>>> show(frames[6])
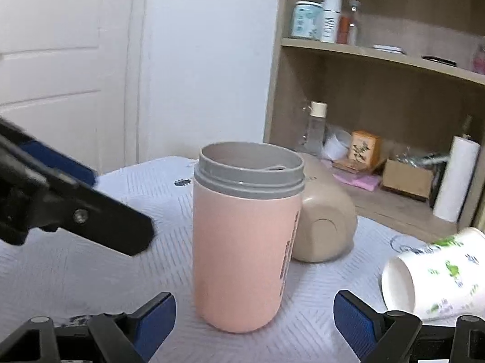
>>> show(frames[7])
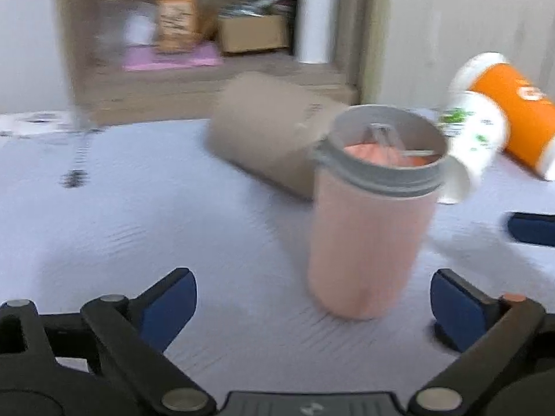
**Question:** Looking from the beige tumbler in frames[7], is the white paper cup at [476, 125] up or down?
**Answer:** Up.

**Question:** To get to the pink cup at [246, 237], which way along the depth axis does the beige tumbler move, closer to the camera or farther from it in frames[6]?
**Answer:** Closer.

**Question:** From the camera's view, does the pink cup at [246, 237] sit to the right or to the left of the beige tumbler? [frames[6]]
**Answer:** Left.

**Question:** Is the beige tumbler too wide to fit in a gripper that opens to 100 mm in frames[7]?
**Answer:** No.

